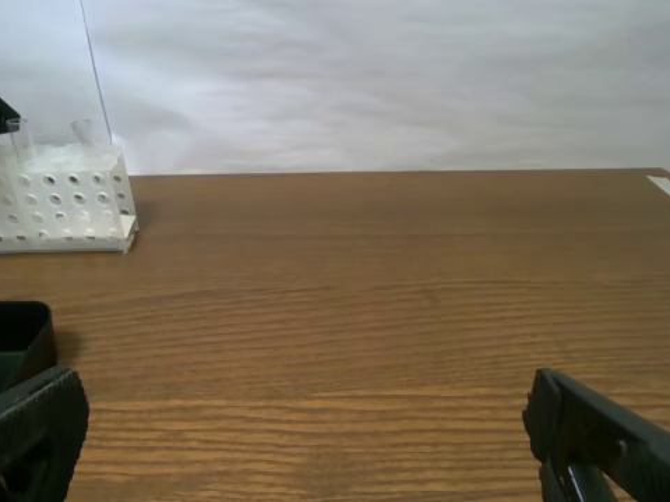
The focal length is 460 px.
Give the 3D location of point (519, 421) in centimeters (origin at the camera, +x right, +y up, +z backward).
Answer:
(11.8, -11.0, -29.6)

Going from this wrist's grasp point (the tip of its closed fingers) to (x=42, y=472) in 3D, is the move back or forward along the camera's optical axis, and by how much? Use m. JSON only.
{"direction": "back", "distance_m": 0.017}

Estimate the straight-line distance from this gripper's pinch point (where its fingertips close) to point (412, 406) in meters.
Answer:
0.224

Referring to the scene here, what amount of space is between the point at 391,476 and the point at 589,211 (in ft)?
1.462

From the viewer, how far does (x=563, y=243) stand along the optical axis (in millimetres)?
494

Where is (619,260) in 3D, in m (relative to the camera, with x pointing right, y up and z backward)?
(0.284, -0.009, -0.472)

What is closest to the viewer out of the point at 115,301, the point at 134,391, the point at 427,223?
the point at 134,391

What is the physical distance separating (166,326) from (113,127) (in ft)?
1.107

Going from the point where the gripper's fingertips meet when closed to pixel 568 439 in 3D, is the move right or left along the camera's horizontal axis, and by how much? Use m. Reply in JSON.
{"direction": "right", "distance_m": 0.046}

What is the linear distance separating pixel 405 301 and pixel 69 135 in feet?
1.556

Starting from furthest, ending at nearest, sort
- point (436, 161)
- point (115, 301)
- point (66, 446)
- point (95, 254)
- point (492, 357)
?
1. point (436, 161)
2. point (95, 254)
3. point (115, 301)
4. point (492, 357)
5. point (66, 446)

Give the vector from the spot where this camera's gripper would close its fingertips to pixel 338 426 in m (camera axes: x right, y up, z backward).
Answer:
(0.007, -0.080, -0.188)

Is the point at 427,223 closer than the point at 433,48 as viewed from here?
Yes

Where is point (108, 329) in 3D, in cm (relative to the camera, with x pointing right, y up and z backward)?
(-17.9, -6.2, -34.7)

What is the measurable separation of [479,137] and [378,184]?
15.8 cm

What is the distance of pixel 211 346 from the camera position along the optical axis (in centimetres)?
33.9

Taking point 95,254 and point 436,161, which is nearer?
point 95,254

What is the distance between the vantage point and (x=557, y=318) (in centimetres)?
38.8

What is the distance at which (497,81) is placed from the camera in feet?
1.954

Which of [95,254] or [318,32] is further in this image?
[318,32]

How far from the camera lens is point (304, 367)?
0.326 metres

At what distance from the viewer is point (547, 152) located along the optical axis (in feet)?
2.169

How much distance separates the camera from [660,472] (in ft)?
0.206

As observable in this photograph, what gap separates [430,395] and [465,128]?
42.4 centimetres

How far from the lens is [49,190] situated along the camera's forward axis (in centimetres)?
40.0

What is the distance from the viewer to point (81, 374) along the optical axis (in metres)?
0.307

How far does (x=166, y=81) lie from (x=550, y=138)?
20.34 inches
